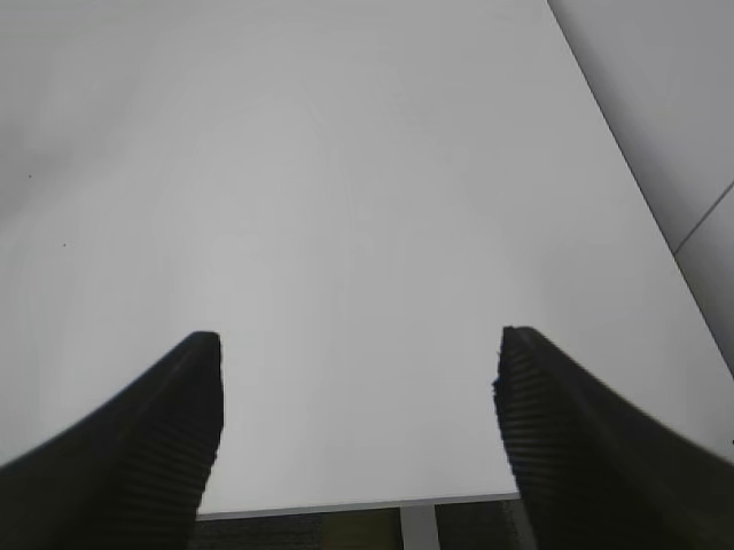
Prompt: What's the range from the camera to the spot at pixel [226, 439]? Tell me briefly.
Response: In this image, the depth of the spot at pixel [226, 439] is roughly 33.7 cm.

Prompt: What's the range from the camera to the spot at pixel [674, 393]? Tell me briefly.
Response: In this image, the depth of the spot at pixel [674, 393] is roughly 37.0 cm.

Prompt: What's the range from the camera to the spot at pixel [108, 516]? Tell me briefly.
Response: In this image, the depth of the spot at pixel [108, 516] is roughly 6.9 cm.

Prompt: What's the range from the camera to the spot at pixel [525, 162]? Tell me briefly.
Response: In this image, the depth of the spot at pixel [525, 162] is roughly 49.3 cm.

